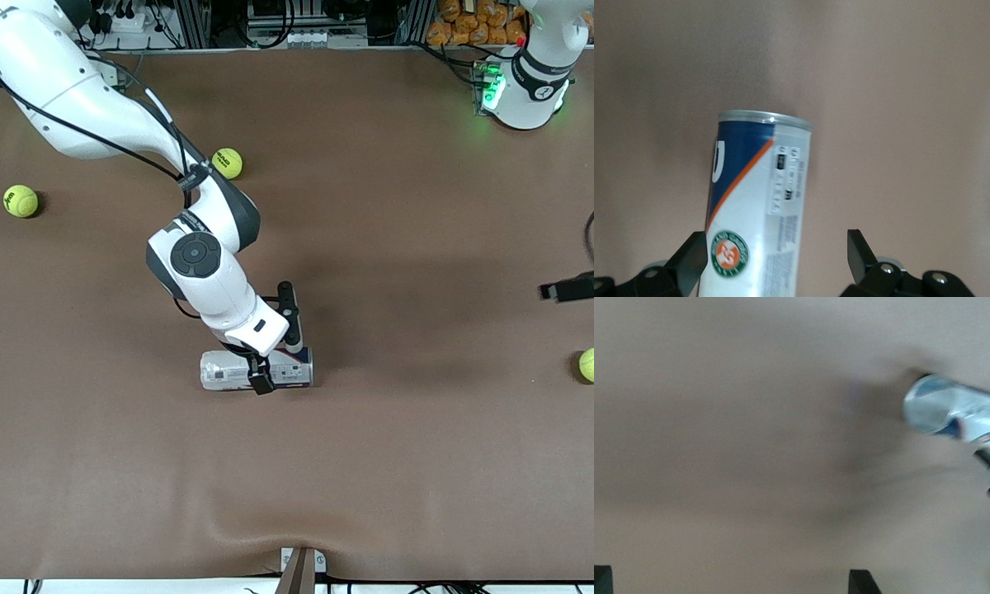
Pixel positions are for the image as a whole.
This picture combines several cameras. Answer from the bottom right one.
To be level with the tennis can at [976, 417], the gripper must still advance 324 mm.
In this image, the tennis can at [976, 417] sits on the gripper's right.
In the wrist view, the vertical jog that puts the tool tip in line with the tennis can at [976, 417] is 61 mm up.
